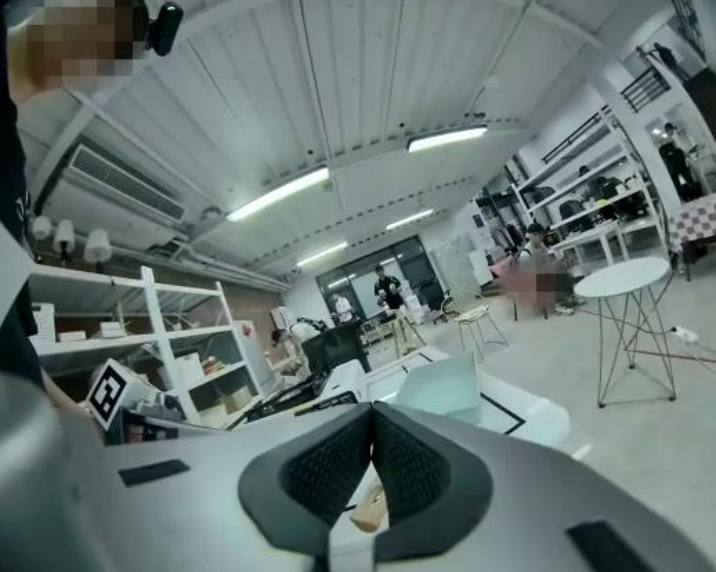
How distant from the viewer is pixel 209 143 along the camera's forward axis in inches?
58.88

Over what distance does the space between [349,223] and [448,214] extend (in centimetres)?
254.5

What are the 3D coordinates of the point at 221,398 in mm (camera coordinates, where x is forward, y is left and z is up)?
(1676, 1327, -1053)

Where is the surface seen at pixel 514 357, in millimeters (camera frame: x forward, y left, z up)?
(1633, -1505, -674)

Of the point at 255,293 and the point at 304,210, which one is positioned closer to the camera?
the point at 304,210

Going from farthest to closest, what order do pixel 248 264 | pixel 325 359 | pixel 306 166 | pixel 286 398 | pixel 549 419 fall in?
pixel 248 264 > pixel 306 166 > pixel 325 359 > pixel 286 398 > pixel 549 419

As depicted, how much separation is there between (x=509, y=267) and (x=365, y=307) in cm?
295.6

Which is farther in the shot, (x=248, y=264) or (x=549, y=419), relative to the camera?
(x=248, y=264)

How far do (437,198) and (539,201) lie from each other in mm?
2308

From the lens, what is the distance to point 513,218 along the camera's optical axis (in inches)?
198.33

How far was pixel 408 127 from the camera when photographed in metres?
2.29

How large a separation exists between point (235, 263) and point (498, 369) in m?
4.50

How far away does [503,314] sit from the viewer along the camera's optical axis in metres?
2.90

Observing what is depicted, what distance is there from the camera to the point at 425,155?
116.33 inches

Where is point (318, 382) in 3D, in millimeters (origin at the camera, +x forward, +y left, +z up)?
(551, 113, -268)

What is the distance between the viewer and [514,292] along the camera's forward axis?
2283 mm

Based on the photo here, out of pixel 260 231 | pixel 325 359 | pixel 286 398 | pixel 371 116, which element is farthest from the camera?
pixel 260 231

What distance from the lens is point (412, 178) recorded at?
3.58m

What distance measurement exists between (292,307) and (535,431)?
4.82 meters

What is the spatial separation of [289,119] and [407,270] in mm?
3728

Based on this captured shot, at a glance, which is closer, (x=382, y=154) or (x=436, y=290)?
(x=382, y=154)

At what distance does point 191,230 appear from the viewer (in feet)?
7.79

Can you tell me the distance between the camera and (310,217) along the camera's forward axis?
140.49 inches
